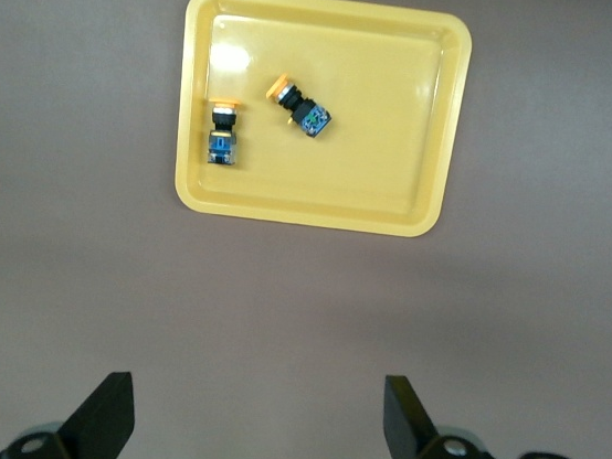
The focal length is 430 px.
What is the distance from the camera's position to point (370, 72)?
529 mm

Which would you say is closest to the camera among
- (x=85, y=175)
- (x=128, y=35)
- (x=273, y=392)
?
(x=128, y=35)

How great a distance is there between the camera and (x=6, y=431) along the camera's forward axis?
0.623 m

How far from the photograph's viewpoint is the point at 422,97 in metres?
0.537

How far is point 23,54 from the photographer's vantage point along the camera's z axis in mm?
515

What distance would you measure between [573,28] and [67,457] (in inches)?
25.27

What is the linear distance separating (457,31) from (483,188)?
19.5 centimetres

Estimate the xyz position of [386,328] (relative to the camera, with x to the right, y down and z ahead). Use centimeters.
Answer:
(11.1, 13.8, 59.9)

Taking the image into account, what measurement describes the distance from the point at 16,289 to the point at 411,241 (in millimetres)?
549

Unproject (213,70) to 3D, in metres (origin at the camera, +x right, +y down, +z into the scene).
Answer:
(-0.114, -0.198, 0.524)

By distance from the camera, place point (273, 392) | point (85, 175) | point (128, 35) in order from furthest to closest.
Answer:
1. point (273, 392)
2. point (85, 175)
3. point (128, 35)

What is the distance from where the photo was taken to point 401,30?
512mm

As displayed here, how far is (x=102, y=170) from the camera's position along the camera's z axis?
0.548m

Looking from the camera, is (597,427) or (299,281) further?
(597,427)

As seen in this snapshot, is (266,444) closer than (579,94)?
No

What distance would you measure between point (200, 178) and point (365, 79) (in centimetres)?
24.2

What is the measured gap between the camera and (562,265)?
0.585m

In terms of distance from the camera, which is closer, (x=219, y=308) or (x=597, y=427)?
(x=219, y=308)

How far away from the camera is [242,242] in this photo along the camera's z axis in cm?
57.1

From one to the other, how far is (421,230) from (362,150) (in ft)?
0.413

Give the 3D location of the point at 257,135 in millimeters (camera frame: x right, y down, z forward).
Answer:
(-61, -120, 543)

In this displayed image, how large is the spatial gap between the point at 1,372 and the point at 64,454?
25.48 inches

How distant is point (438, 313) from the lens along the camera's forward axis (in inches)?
23.47
